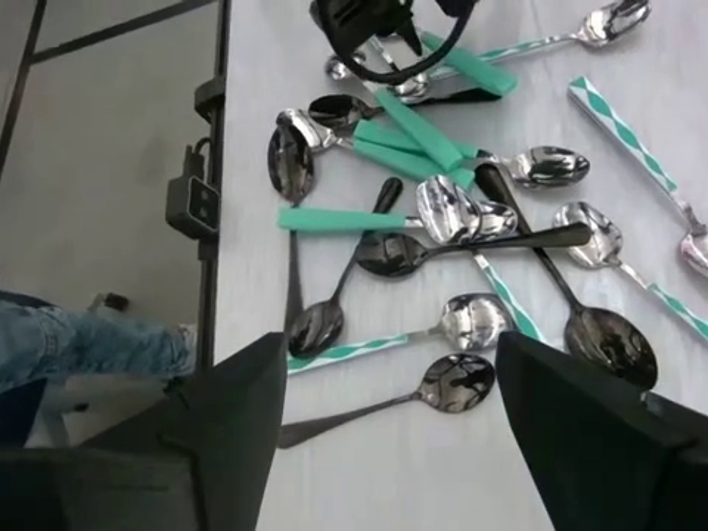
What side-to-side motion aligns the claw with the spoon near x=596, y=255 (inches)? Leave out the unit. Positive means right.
6.5
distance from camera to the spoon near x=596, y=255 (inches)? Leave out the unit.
13.0
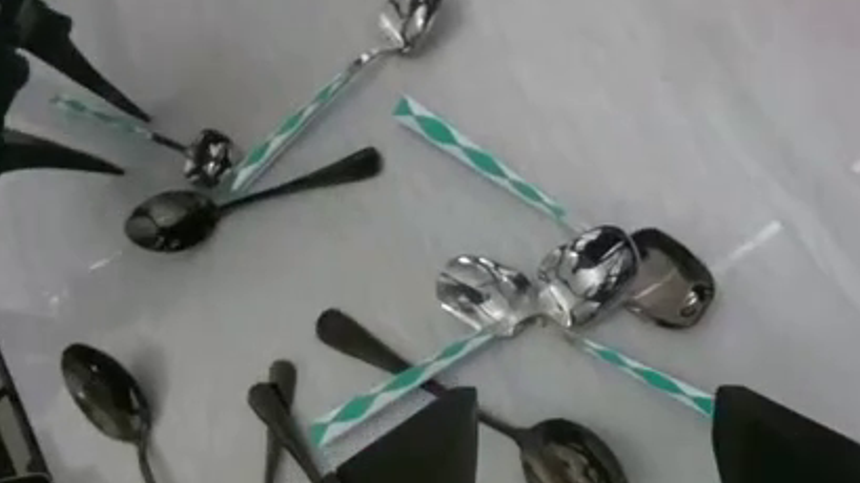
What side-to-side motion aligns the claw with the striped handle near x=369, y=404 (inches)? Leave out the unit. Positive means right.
-3.7
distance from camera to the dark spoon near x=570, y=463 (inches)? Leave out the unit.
12.1
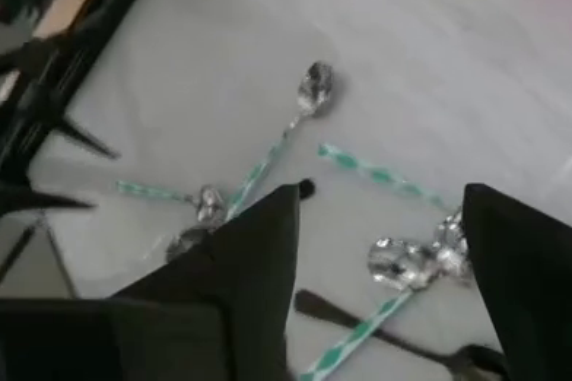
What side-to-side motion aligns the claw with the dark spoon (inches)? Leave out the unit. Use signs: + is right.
-0.9
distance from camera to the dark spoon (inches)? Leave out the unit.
15.2
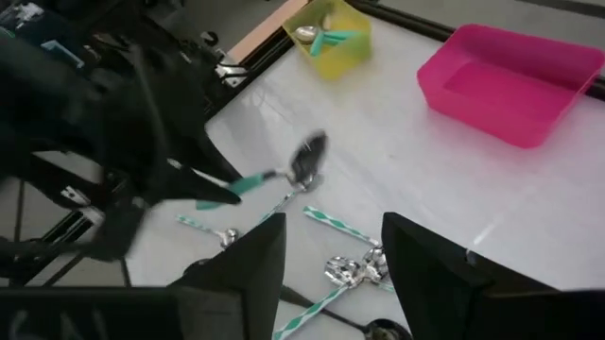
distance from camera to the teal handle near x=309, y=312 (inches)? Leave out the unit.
15.7
